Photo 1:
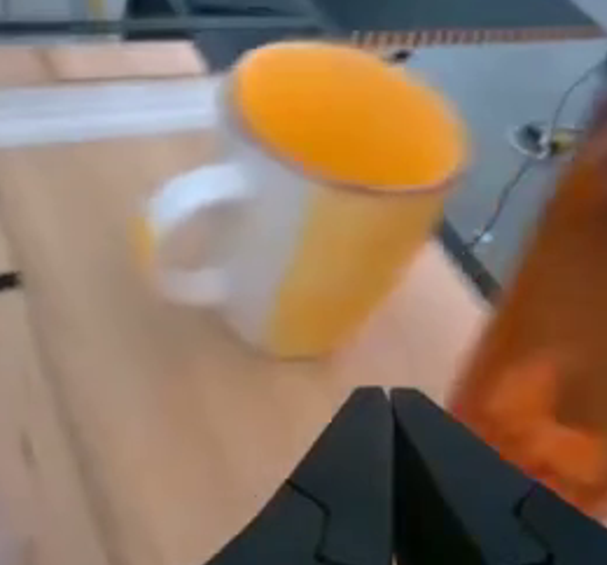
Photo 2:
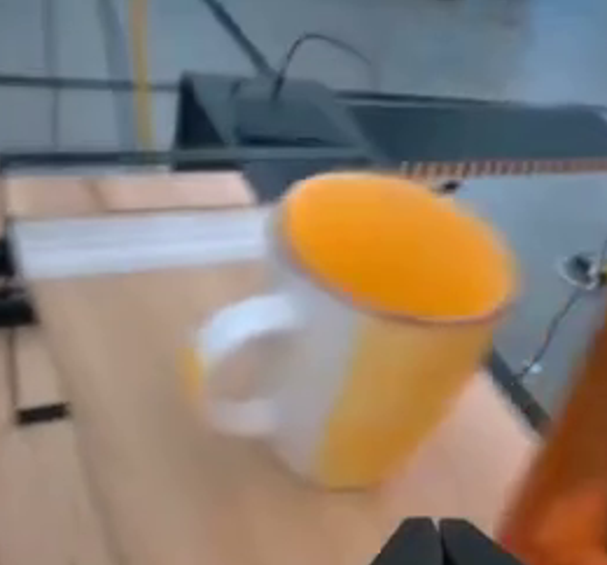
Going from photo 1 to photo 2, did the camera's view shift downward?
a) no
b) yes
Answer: a
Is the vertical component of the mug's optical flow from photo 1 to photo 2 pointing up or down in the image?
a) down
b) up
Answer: a
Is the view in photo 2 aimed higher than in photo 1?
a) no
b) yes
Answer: b
